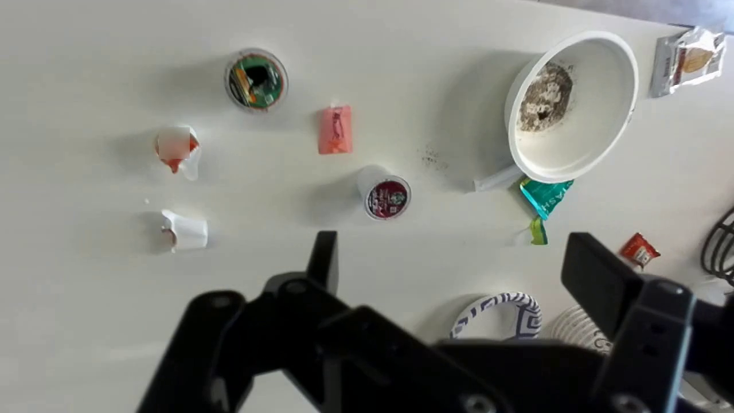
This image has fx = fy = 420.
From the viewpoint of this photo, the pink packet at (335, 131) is 39 centimeters away.
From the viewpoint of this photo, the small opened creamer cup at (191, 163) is 35 centimeters away.
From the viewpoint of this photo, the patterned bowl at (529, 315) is 60 centimeters away.
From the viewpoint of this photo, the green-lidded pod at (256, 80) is 32 centimeters away.
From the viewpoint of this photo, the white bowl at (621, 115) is 45 centimeters away.
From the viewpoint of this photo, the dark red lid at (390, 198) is 41 centimeters away.
